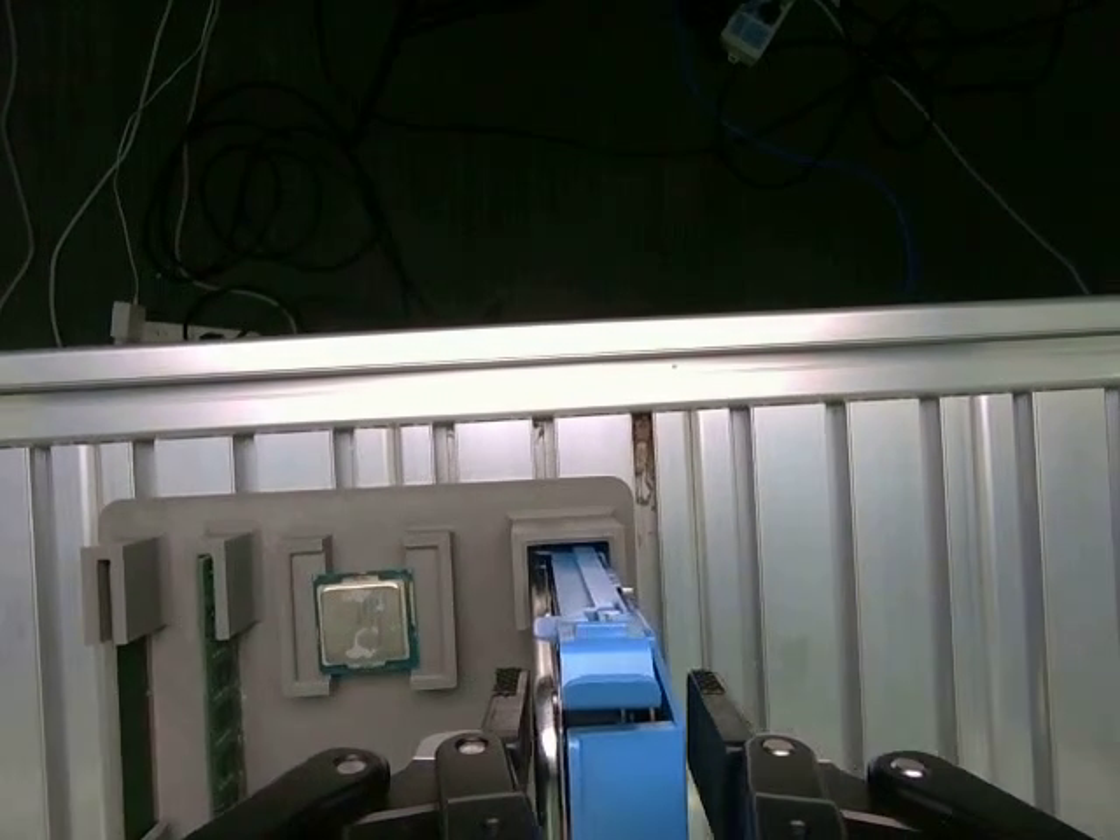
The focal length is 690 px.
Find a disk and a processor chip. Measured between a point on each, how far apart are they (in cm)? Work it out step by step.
Disk: pixel (618, 751), depth ≈ 11.8 cm
Processor chip: pixel (363, 622), depth ≈ 25.5 cm
Difference across the image ≈ 8.4 cm
Depth difference = 25.5 − 11.8 = 13.7 cm
Straight-line distance = √(difference across the image² + depth difference²) = √(8.4² + 13.7²) = 16.1 cm
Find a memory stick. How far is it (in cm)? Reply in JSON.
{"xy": [217, 699], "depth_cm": 24.5}
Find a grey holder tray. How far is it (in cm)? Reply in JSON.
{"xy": [471, 524], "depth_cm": 26.9}
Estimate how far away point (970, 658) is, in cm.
28.4
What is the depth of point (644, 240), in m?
1.12
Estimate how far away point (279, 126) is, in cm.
109.9
